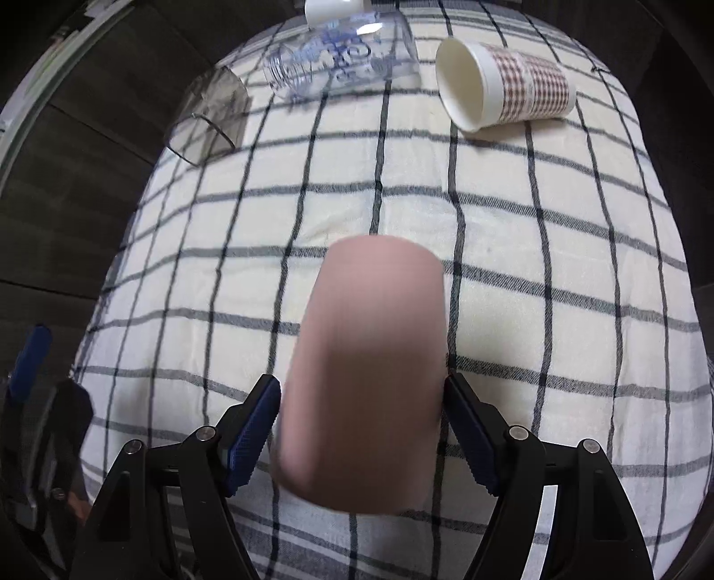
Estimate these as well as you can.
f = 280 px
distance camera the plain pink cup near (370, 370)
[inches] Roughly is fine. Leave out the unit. 4
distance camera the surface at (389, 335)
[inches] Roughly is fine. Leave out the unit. 4
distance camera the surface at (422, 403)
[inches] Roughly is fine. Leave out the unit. 4
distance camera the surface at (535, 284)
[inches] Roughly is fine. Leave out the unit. 6
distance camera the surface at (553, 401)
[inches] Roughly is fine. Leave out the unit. 5
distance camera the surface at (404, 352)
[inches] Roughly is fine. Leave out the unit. 4
